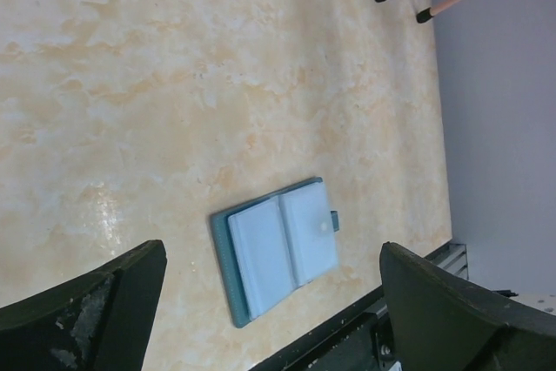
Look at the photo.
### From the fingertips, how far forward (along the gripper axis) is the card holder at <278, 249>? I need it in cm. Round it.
Close to 12 cm.

